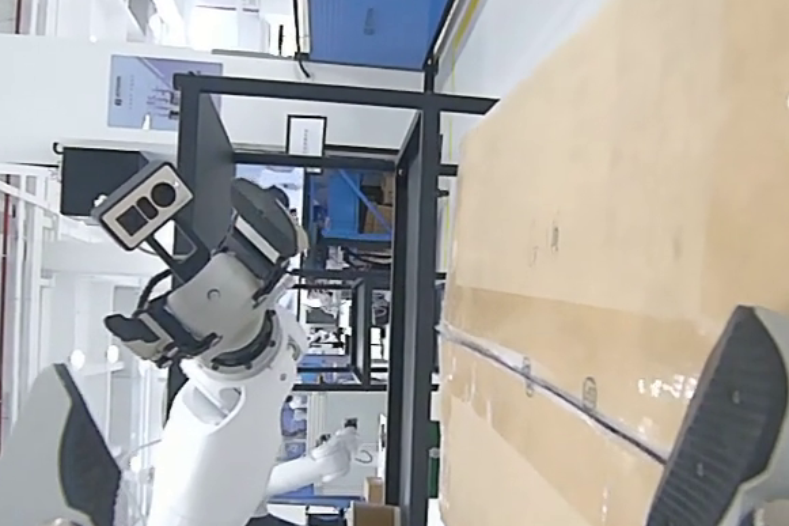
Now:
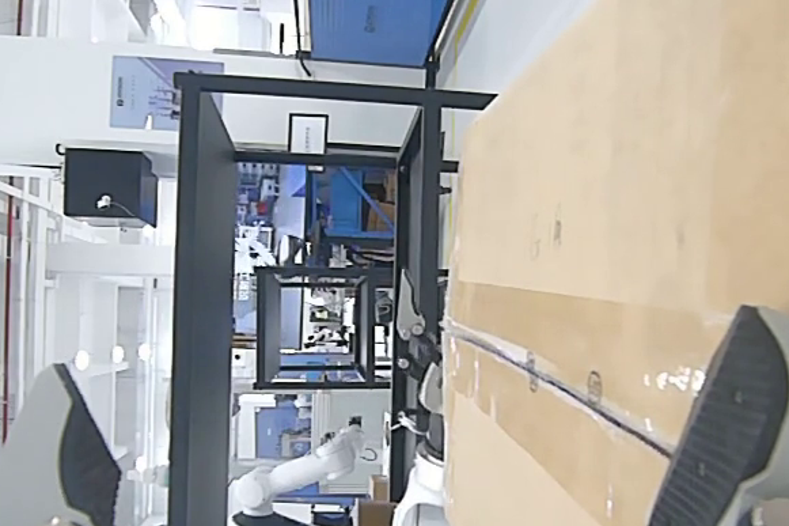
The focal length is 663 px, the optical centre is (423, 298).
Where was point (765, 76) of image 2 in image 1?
[762, 90]
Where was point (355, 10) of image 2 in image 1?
[354, 12]
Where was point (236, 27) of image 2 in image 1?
[235, 28]
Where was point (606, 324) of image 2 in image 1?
[604, 329]
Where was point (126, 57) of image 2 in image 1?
[125, 57]
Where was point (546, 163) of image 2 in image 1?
[545, 169]
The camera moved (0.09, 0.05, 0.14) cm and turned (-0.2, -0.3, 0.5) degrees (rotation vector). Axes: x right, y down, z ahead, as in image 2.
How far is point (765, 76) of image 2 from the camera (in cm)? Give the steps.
In image 1: (762, 90)
Lens distortion: too large to triangulate
Depth by eye ≈ 11.2 cm
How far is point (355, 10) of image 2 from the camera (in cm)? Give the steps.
In image 1: (354, 12)
Lens distortion: small
Without the rotation = (354, 12) rotated by (0.2, 0.3, -0.5) degrees = (355, 10)
Parallax in x = 355 − 355 = 0 px, too small to triangulate
Depth by eye ≈ 379.8 cm
